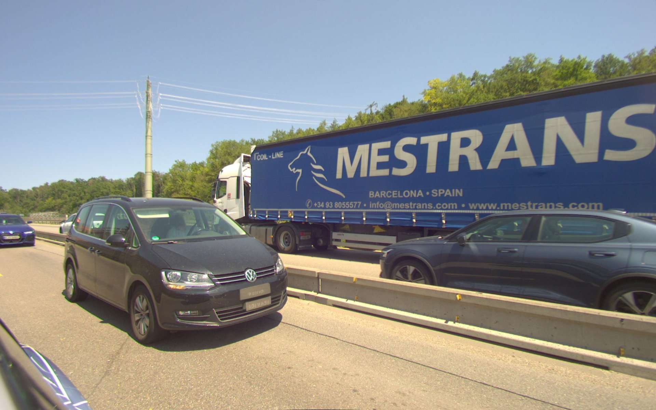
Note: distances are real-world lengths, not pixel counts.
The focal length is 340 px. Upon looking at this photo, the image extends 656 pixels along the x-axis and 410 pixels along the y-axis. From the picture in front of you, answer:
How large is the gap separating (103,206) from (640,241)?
731cm

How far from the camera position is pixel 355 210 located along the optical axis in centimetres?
1010

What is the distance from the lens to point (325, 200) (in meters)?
10.8

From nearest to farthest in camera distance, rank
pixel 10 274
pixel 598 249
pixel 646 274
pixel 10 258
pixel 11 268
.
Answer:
1. pixel 646 274
2. pixel 598 249
3. pixel 10 274
4. pixel 11 268
5. pixel 10 258

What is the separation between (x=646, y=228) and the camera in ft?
12.9

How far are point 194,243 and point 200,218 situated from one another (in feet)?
3.70

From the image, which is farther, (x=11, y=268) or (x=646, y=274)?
(x=11, y=268)

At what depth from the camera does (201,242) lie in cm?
476

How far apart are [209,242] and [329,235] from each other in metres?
6.47

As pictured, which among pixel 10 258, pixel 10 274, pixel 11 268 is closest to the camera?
pixel 10 274

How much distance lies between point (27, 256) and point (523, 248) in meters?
15.0

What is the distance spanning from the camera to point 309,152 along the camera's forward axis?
11.4 metres

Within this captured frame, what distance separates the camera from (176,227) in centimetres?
620

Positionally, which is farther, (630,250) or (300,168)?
(300,168)

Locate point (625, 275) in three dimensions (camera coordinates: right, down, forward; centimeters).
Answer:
(329, 76, 370)

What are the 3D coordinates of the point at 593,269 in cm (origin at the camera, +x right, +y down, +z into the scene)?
(310, 72, 390)

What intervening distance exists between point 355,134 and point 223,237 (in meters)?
6.04

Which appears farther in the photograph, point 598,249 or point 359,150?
point 359,150

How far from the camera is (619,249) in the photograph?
3799 mm

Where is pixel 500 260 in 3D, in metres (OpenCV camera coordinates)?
(2.32, 0.72, 4.46)

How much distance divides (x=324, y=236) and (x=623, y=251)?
793 centimetres

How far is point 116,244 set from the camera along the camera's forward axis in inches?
188

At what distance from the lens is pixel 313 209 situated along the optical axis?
1126 cm
